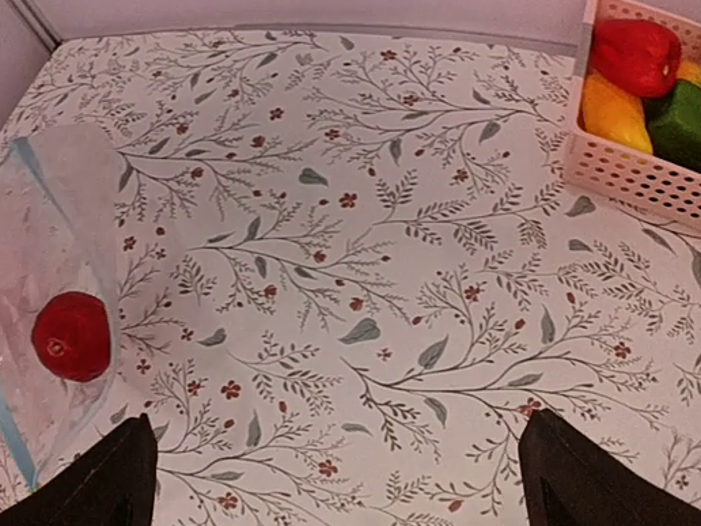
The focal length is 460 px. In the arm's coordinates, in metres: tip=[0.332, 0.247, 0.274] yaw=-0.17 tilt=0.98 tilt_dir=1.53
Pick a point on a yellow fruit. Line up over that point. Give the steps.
Yellow fruit: at (612, 110)
Where the gripper would land: (409, 448)
Offset right in the image ≈ 0.212 m
Offset up in the image ≈ 0.246 m
Image right, in the arm's axes = (cos(yaw), sin(yaw)) = (cos(-0.17), sin(-0.17)) = (0.986, -0.169)
Image up, in the arm's axes = (-sin(yaw), cos(yaw)) = (0.169, 0.986)
Move = offset right * image right + offset up * image up = 0.212 * (0.986, -0.169) + 0.246 * (0.169, 0.986) = (0.251, 0.207) m
Target = tip + move = (0.332, 0.247) + (0.251, 0.207) = (0.583, 0.454) m
Distance to move = sqrt(0.251^2 + 0.207^2) = 0.325 m
Already lined up (within 0.02 m)? 0.325 >= 0.02, so no
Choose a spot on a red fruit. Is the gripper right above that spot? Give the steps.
Red fruit: at (72, 330)
Where the gripper would land: (409, 448)
Offset right in the image ≈ -0.236 m
Offset up in the image ≈ 0.076 m
Image right, in the arm's axes = (cos(yaw), sin(yaw)) = (cos(-0.17), sin(-0.17)) = (0.986, -0.169)
Image up, in the arm's axes = (-sin(yaw), cos(yaw)) = (0.169, 0.986)
Move = offset right * image right + offset up * image up = -0.236 * (0.986, -0.169) + 0.076 * (0.169, 0.986) = (-0.220, 0.115) m
Target = tip + move = (0.332, 0.247) + (-0.220, 0.115) = (0.112, 0.362) m
Distance to move = sqrt((-0.220)^2 + 0.115^2) = 0.248 m
Lined up (within 0.02 m)? 0.248 >= 0.02, so no
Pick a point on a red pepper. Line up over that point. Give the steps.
Red pepper: at (636, 52)
Where the gripper would land: (409, 448)
Offset right in the image ≈ 0.236 m
Offset up in the image ≈ 0.271 m
Image right, in the arm's axes = (cos(yaw), sin(yaw)) = (cos(-0.17), sin(-0.17)) = (0.986, -0.169)
Image up, in the arm's axes = (-sin(yaw), cos(yaw)) = (0.169, 0.986)
Move = offset right * image right + offset up * image up = 0.236 * (0.986, -0.169) + 0.271 * (0.169, 0.986) = (0.278, 0.227) m
Target = tip + move = (0.332, 0.247) + (0.278, 0.227) = (0.610, 0.474) m
Distance to move = sqrt(0.278^2 + 0.227^2) = 0.359 m
Already lined up (within 0.02 m)? 0.359 >= 0.02, so no
